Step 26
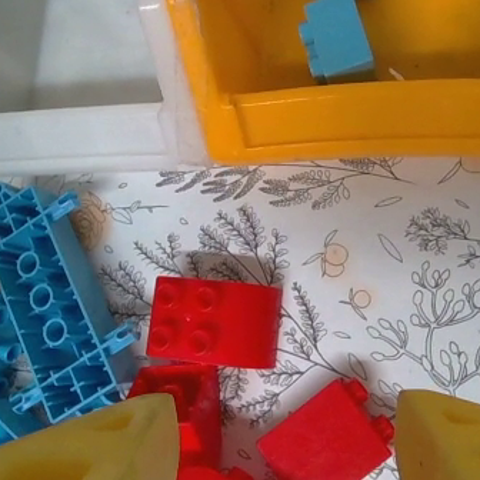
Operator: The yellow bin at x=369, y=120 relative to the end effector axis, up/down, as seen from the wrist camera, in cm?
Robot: 1.5 cm up
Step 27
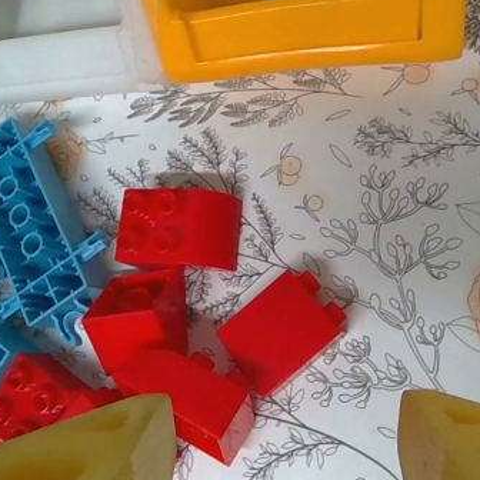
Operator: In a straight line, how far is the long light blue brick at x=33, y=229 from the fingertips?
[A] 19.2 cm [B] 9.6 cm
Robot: [A] 19.2 cm
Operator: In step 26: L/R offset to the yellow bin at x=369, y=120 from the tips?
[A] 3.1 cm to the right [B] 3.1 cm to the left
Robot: [A] 3.1 cm to the right
